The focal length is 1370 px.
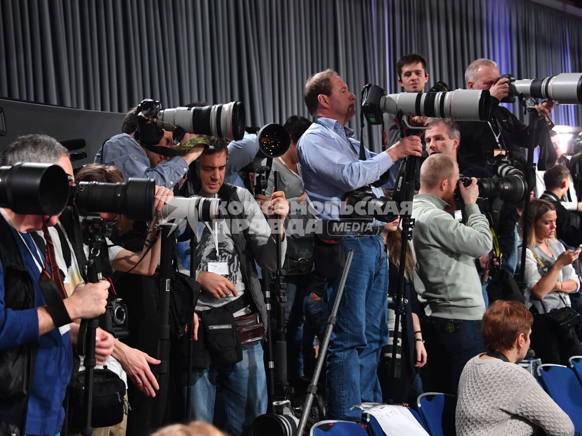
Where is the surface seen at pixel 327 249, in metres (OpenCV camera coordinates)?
(0.14, 0.12, 5.42)

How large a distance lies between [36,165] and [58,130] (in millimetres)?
4004

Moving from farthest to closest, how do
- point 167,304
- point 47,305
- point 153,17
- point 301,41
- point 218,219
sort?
1. point 301,41
2. point 153,17
3. point 218,219
4. point 167,304
5. point 47,305

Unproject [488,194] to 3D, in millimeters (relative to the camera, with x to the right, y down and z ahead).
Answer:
(930, -112, 6459)

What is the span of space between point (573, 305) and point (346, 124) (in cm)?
380

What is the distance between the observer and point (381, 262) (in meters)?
5.78

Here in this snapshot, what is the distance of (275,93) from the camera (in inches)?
405

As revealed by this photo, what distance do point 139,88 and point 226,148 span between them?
330cm

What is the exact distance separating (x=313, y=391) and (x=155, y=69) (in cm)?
431

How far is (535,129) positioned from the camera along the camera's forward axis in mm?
6972

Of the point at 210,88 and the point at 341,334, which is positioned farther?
the point at 210,88

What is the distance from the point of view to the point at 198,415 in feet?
15.4

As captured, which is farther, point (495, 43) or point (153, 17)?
point (495, 43)

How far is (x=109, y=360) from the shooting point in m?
4.04

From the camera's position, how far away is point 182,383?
15.4ft

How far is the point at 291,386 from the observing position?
18.1 ft

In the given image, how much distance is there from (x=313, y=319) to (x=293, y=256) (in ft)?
1.22

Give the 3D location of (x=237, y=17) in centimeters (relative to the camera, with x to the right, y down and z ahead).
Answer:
(-38, -145, 985)

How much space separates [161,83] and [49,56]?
123 cm

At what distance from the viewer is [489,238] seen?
19.5 ft

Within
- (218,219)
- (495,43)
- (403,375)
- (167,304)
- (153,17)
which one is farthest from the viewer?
(495,43)

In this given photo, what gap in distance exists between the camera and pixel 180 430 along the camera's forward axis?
1778mm

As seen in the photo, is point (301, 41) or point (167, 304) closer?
point (167, 304)
